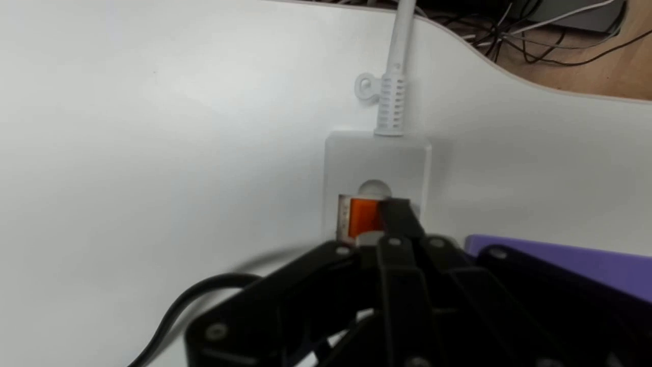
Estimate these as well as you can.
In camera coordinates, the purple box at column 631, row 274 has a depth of 20.9 centimeters.
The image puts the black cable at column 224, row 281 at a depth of 17.7 centimeters.
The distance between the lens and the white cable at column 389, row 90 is 17.8 centimeters.
